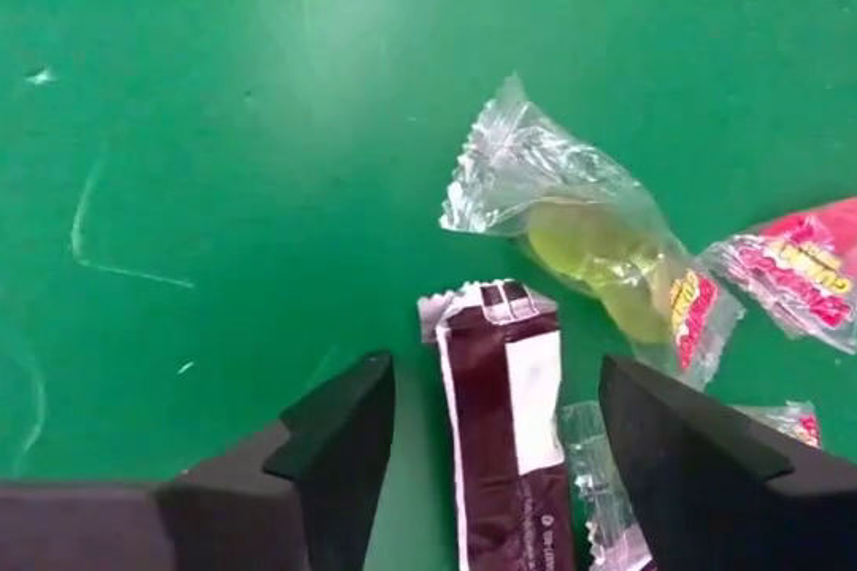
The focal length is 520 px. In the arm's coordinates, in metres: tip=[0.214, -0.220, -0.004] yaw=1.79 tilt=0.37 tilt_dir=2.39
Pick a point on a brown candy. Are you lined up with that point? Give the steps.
Brown candy: at (502, 419)
Where the gripper would land: (504, 379)
Gap right in the image ≈ -0.002 m
Gap up in the image ≈ -0.007 m
Image right, in the arm's axes = (cos(yaw), sin(yaw)) = (cos(1.79), sin(1.79)) = (-0.217, 0.976)
Image up, in the arm's axes = (-sin(yaw), cos(yaw)) = (-0.976, -0.217)
Move = gap right × image right + gap up × image up = -0.002 × (-0.217, 0.976) + (-0.007) × (-0.976, -0.217) = (0.007, 0.000) m
Goal = tip + move = (0.214, -0.220) + (0.007, 0.000) = (0.221, -0.220) m
Length of the move = √(0.007² + 0.000²) = 0.007 m
Lined up (within 0.02 m)? 0.007 < 0.02, so yes
